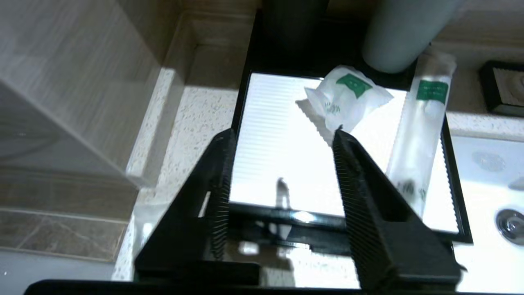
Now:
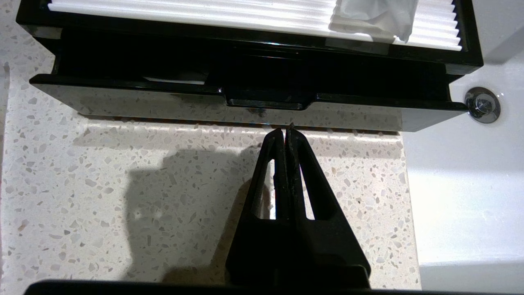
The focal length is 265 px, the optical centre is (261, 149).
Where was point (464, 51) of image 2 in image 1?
[460, 234]
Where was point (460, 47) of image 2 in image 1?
[457, 231]
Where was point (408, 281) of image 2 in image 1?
out of view
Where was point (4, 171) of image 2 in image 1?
hidden
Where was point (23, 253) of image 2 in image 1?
out of view
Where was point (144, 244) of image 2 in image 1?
out of view
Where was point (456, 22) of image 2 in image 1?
[454, 212]
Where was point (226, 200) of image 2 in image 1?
out of view
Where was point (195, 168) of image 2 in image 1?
[282, 284]
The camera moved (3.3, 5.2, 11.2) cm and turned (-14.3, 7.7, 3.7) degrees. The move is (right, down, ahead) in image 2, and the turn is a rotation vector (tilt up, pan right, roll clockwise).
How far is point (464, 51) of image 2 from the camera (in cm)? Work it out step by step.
In image 1: (460, 234)
Lens distortion: small
Without the rotation = (460, 234) rotated by (14.3, -7.7, -3.7) degrees = (405, 151)
Parallax in y = 151 - 51 = 100 px
Pixels from centre = 151 - 149 = 2 px
Depth = (focal length * move down - pixels from centre * move ahead) / parallax = (265 * 5.2 - 2 * 11.2) / 100 = (1378 - 22.4) / 100 = 1355.6 / 100 = 13.6 cm
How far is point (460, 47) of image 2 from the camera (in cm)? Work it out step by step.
In image 1: (457, 231)
Lens distortion: small
Without the rotation = (457, 231) rotated by (14.3, -7.7, -3.7) degrees = (403, 149)
Parallax in y = 149 - 47 = 102 px
Pixels from centre = 149 - 149 = 0 px
Depth = (focal length * move down - pixels from centre * move ahead) / parallax = (265 * 5.2 - 0 * 11.2) / 102 = (1378 - 0) / 102 = 1378 / 102 = 13.5 cm
